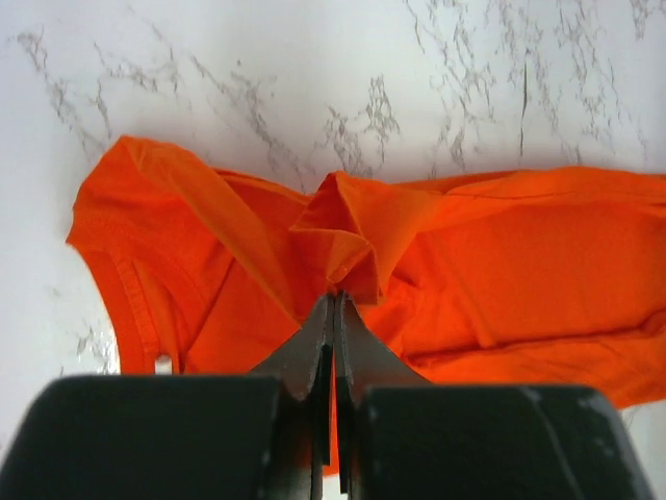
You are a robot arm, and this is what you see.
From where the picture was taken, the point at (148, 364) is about 11.1 in away.
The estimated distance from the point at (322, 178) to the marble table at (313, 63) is 3.5 in.
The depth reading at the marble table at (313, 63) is 12.2 in.
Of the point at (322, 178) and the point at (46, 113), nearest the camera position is the point at (46, 113).
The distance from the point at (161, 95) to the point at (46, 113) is 2.8 in.
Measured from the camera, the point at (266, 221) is 11.2 in away.
